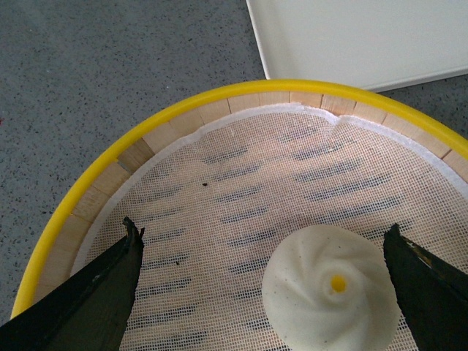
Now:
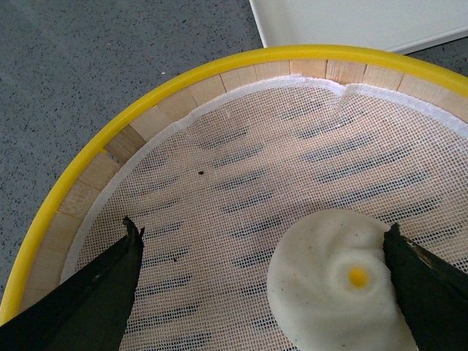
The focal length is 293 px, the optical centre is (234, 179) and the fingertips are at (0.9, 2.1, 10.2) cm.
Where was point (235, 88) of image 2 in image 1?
[240, 111]
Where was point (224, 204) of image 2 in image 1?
[225, 214]
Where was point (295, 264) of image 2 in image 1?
[287, 271]
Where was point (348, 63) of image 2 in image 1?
[340, 99]
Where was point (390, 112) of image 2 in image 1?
[376, 142]
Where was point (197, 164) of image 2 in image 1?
[202, 176]
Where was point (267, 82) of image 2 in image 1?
[270, 107]
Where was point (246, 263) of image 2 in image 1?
[243, 269]
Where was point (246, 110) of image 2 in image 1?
[249, 130]
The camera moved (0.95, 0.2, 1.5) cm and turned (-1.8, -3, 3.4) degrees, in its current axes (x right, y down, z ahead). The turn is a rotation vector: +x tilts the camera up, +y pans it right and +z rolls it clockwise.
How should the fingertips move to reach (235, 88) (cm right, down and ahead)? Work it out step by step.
Same point in image 1: (240, 111)
Lens distortion: small
With the camera's turn undone = (240, 111) rotated by (1.8, 3, -3.4) degrees = (251, 100)
Disparity in x = 251 - 235 = 16 px
Pixels from centre = 251 - 234 = 17 px
Depth = (focal length * move right - pixels from centre * move ahead) / disparity = (293 * 0.95 - 17 * 1.5) / 16 = (278.35 - 25.5) / 16 = 252.85 / 16 = 15.8 cm
Right of the camera = (x - centre x) * depth / focal length = (235 - 234) * 15.8 / 293 = 0.1 cm
Down from the camera = (y - centre y) * depth / focal length = (88 - 179) * 15.8 / 293 = -4.9 cm
From the fingertips = (right, down, depth) - fingertips = (0.1, -4.9, 15.8) - (0.9, 2.1, 10.2) = (-0.8, -7.0, 5.6) cm
Between the fingers? no
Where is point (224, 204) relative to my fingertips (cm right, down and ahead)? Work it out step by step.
Same point in image 1: (225, 214)
Lens distortion: small
With the camera's turn undone = (225, 214) rotated by (1.8, 3, -3.4) degrees = (242, 205)
Disparity in x = 242 - 224 = 18 px
Pixels from centre = 242 - 234 = 8 px
Depth = (focal length * move right - pixels from centre * move ahead) / disparity = (293 * 0.95 - 8 * 1.5) / 18 = (278.35 - 12) / 18 = 266.35 / 18 = 14.8 cm
Right of the camera = (x - centre x) * depth / focal length = (224 - 234) * 14.8 / 293 = -0.5 cm
Down from the camera = (y - centre y) * depth / focal length = (204 - 179) * 14.8 / 293 = 1.3 cm
From the fingertips = (right, down, depth) - fingertips = (-0.5, 1.3, 14.8) - (0.9, 2.1, 10.2) = (-1.4, -0.8, 4.6) cm
Between the fingers? no
